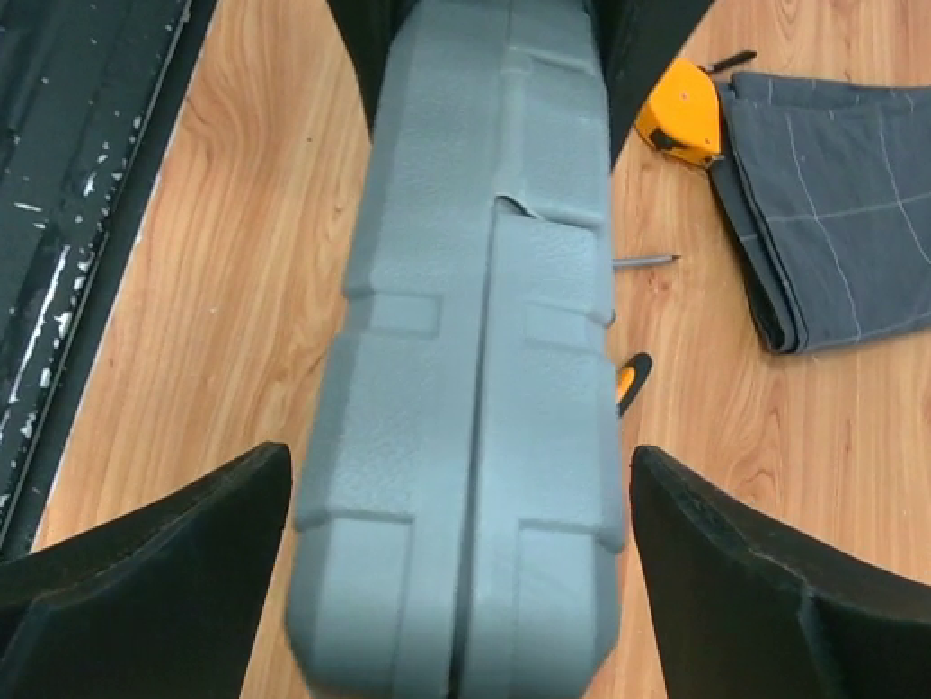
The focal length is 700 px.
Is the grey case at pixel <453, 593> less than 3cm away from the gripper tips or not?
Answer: no
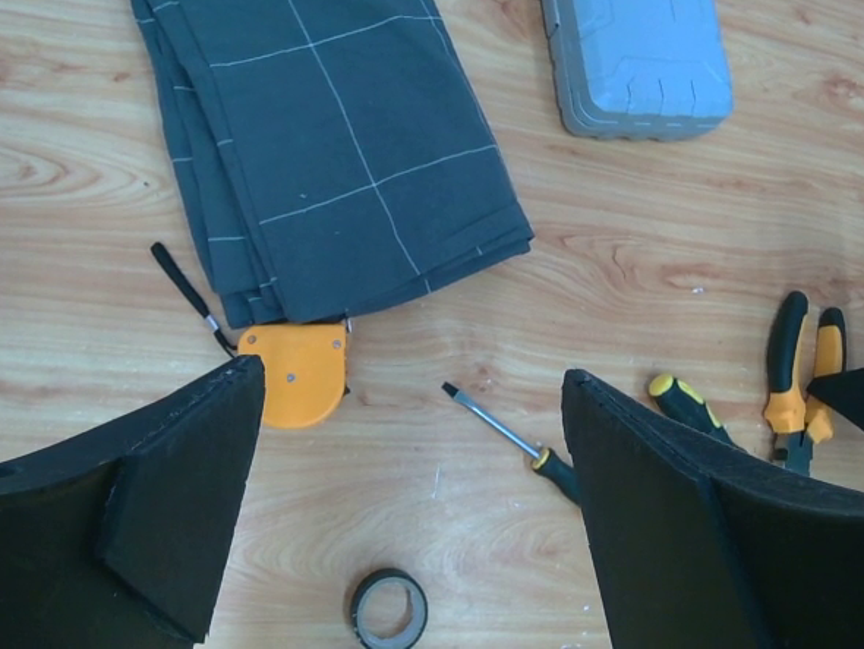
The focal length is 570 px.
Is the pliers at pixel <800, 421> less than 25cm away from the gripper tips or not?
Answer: no
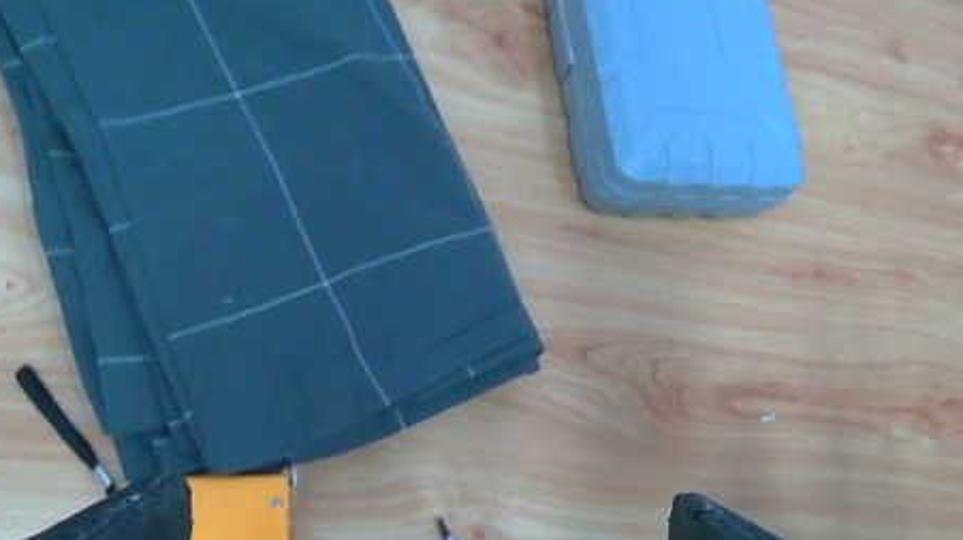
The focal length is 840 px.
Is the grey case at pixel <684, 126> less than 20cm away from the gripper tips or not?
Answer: no
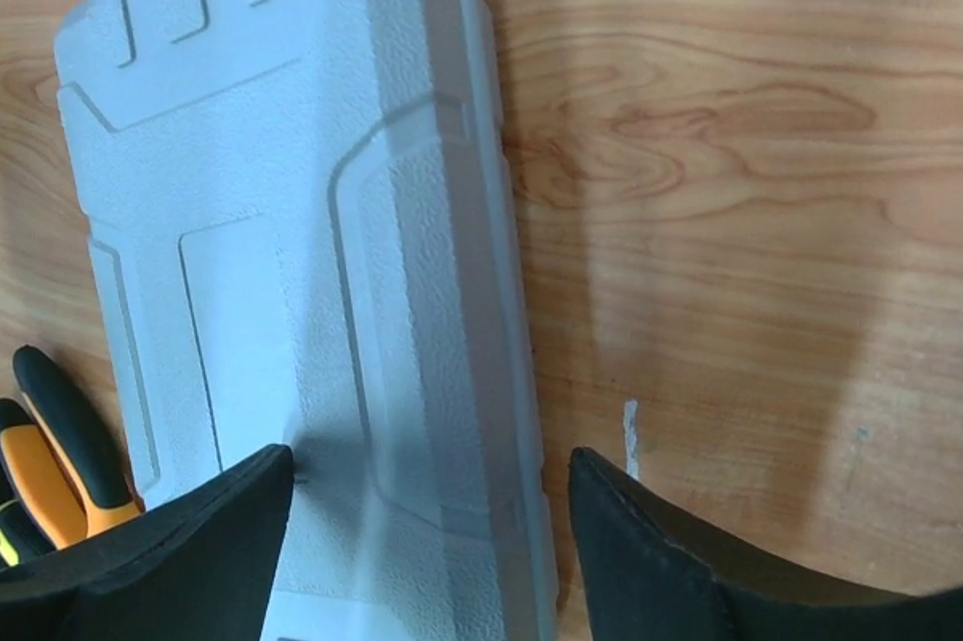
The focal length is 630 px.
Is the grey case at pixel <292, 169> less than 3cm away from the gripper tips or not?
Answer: no
